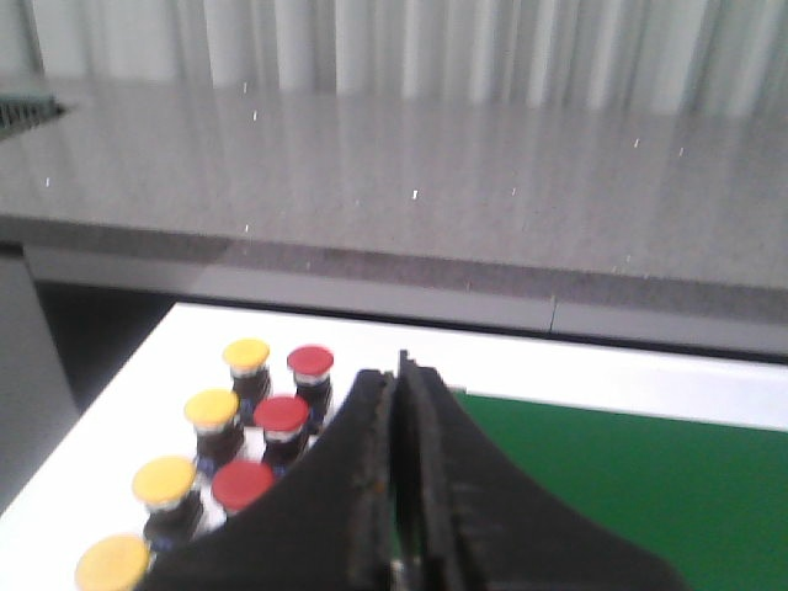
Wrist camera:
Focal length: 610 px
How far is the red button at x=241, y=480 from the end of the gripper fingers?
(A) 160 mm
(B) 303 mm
B
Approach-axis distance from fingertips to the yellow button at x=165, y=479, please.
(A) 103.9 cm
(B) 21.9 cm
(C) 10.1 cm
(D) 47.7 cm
B
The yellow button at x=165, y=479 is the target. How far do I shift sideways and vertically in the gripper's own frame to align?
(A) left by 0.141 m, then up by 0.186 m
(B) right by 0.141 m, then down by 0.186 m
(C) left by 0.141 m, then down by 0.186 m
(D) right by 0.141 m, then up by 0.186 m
C
